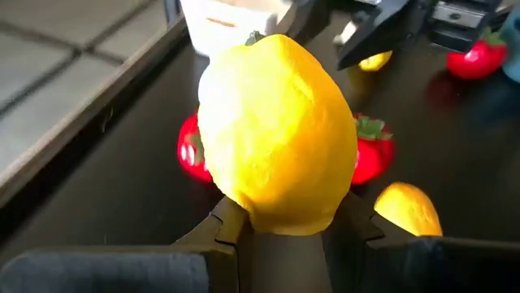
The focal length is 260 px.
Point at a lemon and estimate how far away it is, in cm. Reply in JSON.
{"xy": [277, 133], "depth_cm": 7.3}
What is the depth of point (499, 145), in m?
0.335
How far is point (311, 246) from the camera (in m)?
0.244
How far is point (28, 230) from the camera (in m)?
0.236
